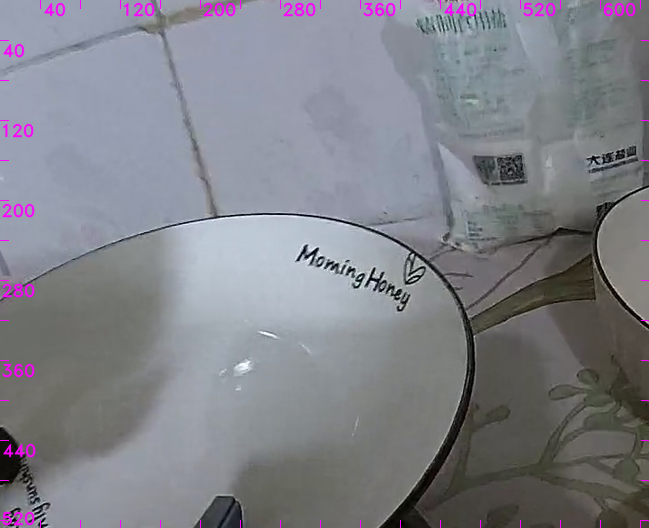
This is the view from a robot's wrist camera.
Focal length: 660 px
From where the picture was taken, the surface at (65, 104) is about 344 mm away.
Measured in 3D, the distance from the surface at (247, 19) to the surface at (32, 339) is 185 mm.
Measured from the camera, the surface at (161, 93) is 339 mm away.
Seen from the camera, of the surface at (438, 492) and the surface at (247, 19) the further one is the surface at (247, 19).
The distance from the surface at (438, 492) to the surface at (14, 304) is 167 mm.
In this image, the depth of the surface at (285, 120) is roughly 344 mm.
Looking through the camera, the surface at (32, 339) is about 229 mm away.
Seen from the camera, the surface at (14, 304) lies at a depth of 234 mm.
